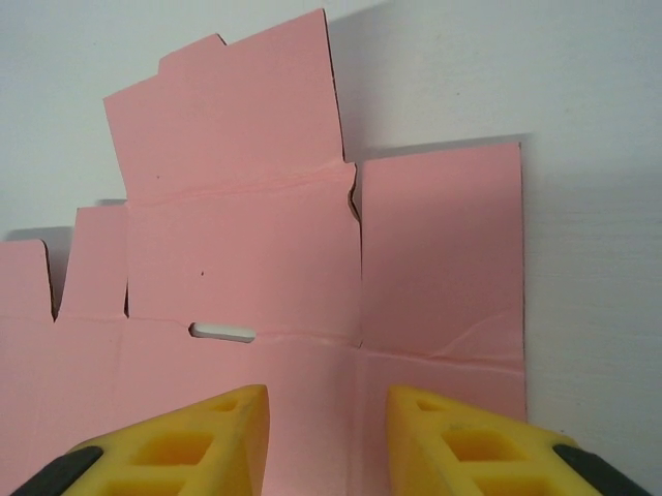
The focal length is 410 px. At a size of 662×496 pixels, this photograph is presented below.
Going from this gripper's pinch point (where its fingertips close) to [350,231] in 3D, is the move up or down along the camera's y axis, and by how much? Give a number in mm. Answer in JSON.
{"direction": "up", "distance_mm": 40}

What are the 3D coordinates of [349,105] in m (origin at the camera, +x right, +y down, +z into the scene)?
(0.005, -0.042, 0.119)

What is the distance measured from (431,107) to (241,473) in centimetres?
9.6

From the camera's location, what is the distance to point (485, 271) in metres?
0.088

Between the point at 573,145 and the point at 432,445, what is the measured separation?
0.240 feet

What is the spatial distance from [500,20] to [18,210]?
260 mm

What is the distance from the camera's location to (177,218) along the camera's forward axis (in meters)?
0.136

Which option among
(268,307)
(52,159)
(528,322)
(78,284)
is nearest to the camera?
(528,322)

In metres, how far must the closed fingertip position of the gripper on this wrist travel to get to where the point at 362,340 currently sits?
0.015

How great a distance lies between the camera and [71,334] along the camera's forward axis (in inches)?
6.36

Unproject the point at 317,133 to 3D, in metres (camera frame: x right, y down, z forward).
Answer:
(-0.004, -0.031, 0.110)

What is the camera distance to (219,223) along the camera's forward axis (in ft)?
0.410

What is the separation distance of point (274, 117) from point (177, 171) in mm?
44

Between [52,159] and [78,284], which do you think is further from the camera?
[52,159]

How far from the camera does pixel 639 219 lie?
0.275 feet

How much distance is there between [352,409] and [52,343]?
0.143 metres

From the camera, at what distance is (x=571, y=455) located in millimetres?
62

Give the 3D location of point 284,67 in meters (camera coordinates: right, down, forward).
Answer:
(-0.014, -0.051, 0.114)

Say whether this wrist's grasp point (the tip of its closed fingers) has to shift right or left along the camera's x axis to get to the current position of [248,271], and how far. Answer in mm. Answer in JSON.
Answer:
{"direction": "left", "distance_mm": 25}

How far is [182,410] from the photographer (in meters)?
0.077

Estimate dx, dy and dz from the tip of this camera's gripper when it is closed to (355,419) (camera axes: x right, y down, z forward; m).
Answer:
(0.004, 0.005, 0.003)

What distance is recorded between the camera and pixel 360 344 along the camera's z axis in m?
0.098

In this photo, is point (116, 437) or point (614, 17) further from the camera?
point (614, 17)

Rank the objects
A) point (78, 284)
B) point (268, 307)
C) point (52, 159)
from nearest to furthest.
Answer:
point (268, 307), point (78, 284), point (52, 159)

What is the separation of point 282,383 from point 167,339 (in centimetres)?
4.9

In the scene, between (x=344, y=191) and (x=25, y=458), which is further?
(x=25, y=458)

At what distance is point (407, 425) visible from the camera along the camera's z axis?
78 mm
